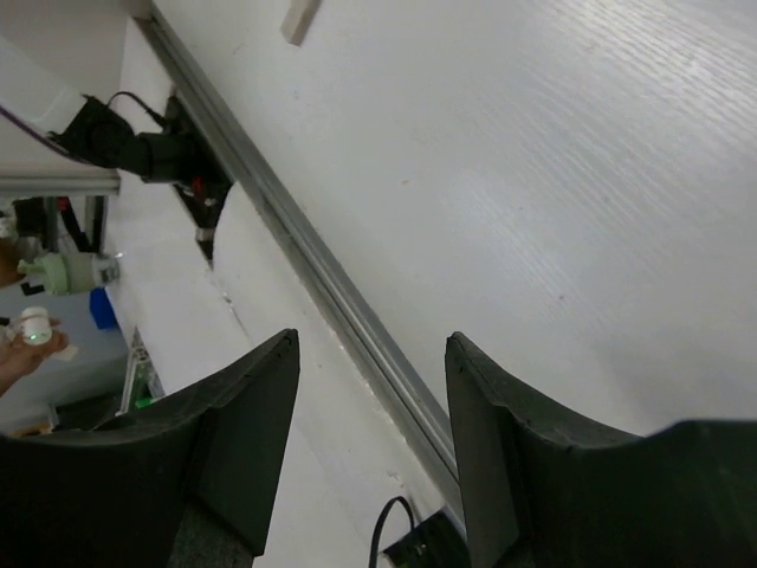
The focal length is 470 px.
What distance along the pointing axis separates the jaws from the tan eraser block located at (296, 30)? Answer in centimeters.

The tan eraser block located at (296, 30) is 35.0 centimeters ahead.

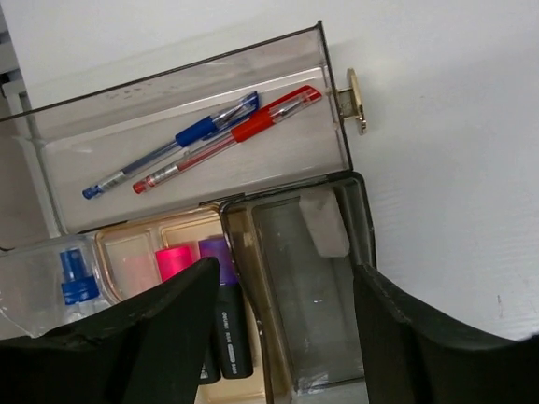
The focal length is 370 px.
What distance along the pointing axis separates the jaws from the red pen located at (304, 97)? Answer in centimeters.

The red pen located at (304, 97) is 14.1 centimeters ahead.

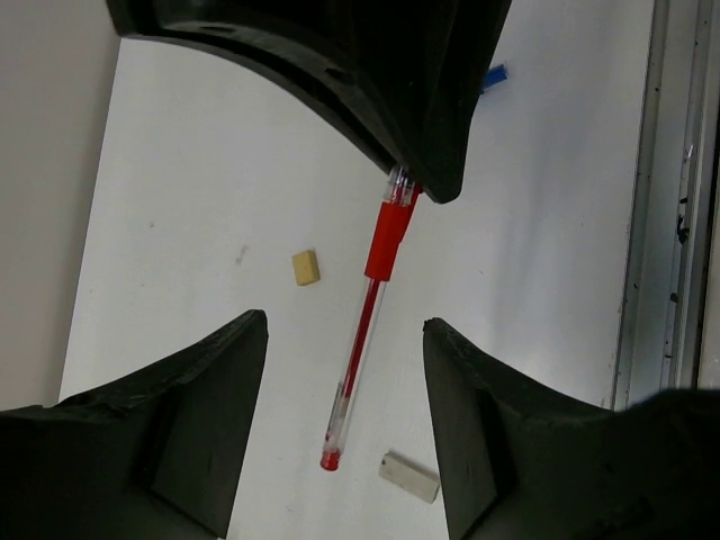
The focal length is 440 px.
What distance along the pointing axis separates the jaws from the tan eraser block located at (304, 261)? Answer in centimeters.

The tan eraser block located at (304, 261) is 22.0 centimeters ahead.

